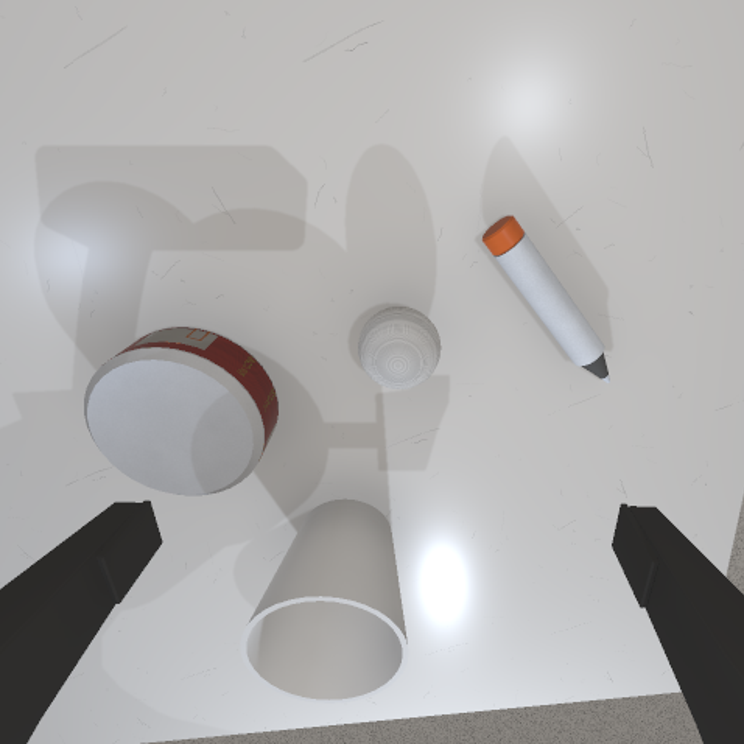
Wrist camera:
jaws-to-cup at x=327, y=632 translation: 5.0cm to the left, 17.6cm down and 10.3cm forward
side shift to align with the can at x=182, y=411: 10.7cm to the left
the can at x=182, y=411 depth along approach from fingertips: 10.8cm
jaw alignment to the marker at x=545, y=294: 6.4cm to the right and 2.0cm up
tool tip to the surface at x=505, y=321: 15.4cm
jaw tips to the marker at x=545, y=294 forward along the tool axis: 12.8cm
